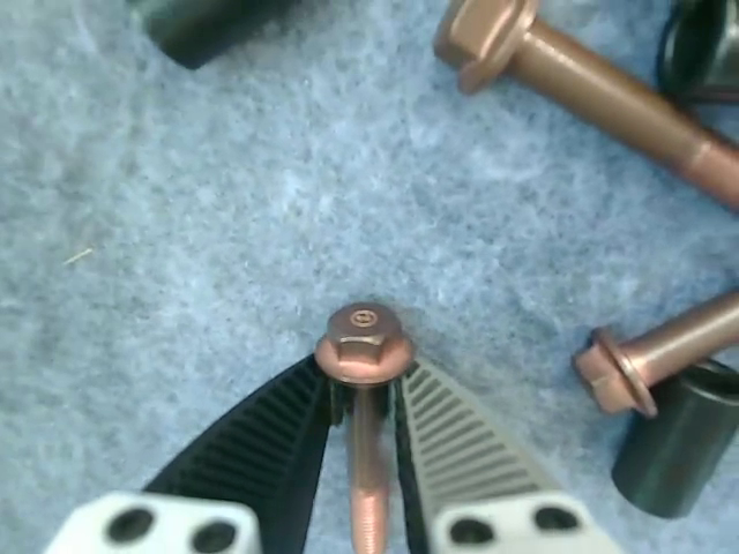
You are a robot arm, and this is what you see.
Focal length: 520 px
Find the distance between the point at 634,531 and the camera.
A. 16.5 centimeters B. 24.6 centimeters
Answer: A.
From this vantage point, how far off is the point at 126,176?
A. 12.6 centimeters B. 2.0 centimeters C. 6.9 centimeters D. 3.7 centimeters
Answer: A.
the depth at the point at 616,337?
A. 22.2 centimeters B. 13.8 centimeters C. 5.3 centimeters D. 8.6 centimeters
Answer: B.
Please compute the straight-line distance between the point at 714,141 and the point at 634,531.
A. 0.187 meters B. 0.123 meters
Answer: B.
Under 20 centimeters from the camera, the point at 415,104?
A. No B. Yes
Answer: B.
